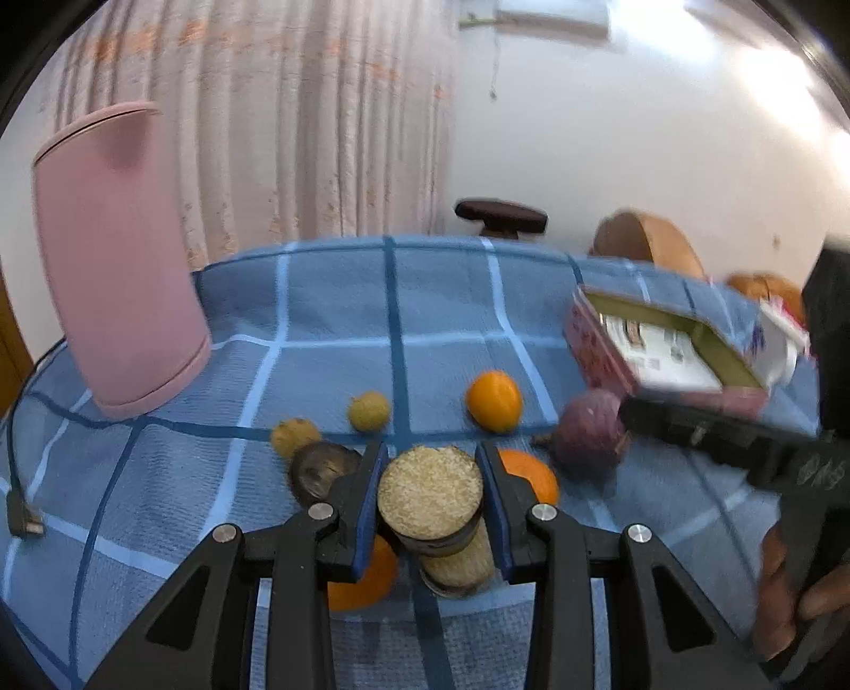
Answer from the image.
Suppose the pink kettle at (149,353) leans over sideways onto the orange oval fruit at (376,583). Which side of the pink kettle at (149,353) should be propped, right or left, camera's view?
Right
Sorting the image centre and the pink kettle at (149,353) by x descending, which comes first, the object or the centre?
The centre
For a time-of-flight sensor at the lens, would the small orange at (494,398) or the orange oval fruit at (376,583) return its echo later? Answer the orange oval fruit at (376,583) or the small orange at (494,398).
The small orange
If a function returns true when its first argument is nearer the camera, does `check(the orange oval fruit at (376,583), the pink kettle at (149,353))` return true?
Yes
